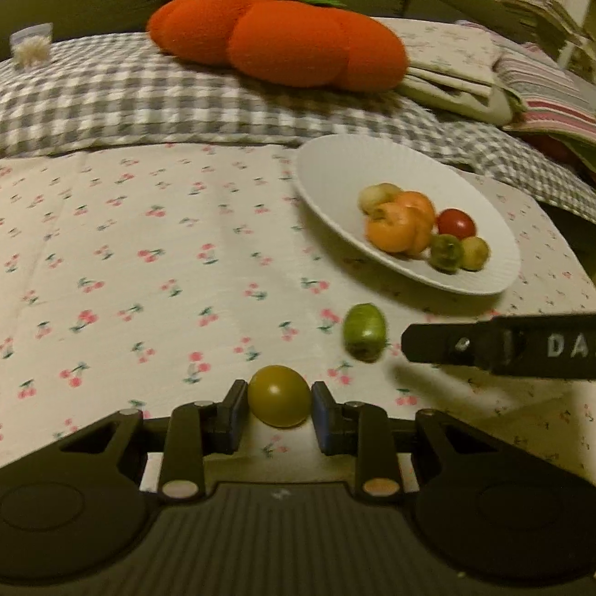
Seen through the front of a slide of this image, which side holds the grey checked pillow located at <124, 106>, right or left?
left
If the image centre were the origin and the x-axis pointed left, would the grey checked pillow located at <124, 106>'s x value be negative or positive?
positive
